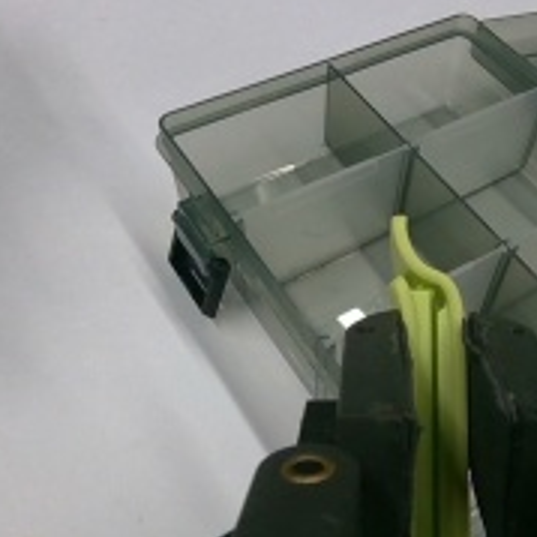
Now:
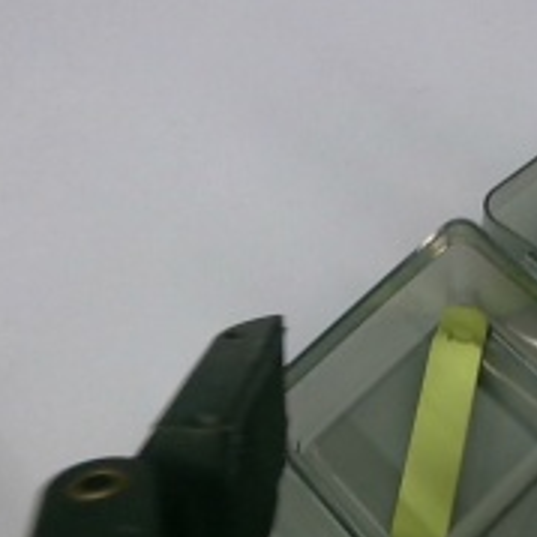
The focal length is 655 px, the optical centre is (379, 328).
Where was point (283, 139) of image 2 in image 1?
[346, 6]
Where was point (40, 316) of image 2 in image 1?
[159, 55]
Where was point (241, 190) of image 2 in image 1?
[313, 24]
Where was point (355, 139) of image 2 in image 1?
[394, 17]
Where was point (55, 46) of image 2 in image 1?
out of view
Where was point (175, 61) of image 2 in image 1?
out of view
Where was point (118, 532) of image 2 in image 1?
on the gripper
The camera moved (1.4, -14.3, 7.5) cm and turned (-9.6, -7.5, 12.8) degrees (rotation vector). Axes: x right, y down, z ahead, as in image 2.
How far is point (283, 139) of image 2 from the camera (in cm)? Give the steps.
Match in image 1: (346, 6)
Lens distortion: small
Corrected for the turn = (346, 6) rotated by (9.6, 7.5, -12.8) degrees = (342, -133)
Shift in y = -133 - 139 = -272 px
Pixels from centre = -133 - 328 = -461 px
Depth = (focal length × move down - pixels from centre × move ahead) / shift = (655 × (-14.3) - (-461) × 7.5) / (-272) = (-9366.5 - (-3457.5)) / (-272) = -5909 / (-272) = 21.7 cm
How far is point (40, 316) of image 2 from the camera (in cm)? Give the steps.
Match in image 1: (159, 55)
Lens distortion: small
Corrected for the turn = (159, 55) rotated by (9.6, 7.5, -12.8) degrees = (168, -18)
Shift in y = -18 - 316 = -334 px
Pixels from centre = -18 - 328 = -346 px
Depth = (focal length × move down - pixels from centre × move ahead) / shift = (655 × (-14.3) - (-346) × 7.5) / (-334) = (-9366.5 - (-2595)) / (-334) = -6771.5 / (-334) = 20.3 cm
